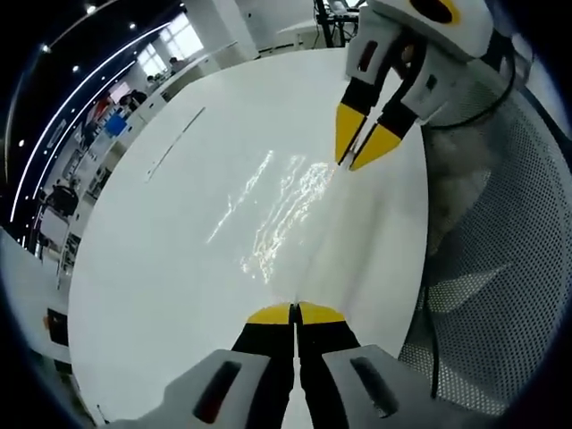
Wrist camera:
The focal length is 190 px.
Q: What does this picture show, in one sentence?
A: It shows a fisheye view of two yellow-tipped robotic grippers at a white table in an office-like room.
Q: Would point x=203, y=80 be more than 0.4m from the camera in this shot? (Y/N)
A: Y
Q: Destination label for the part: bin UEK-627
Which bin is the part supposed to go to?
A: Bin UEK-627
Q: Is it point x=392, y=171 or the white table @ x=179, y=241 that's farther from the camera?
A: white table @ x=179, y=241
Q: Point x=226, y=242 and point x=333, y=85: which of them is farther from the lens?
A: point x=333, y=85
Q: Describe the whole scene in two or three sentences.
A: Two robotic grippers with yellow-tipped fingers are over a white tabletop, one reaching in from the bottom and the other from the upper right. Bright light reflects off the table's surface, and a grey mesh-like surface is on the right. An office-like room with desks, a dark ceiling and strip lights is in the background.
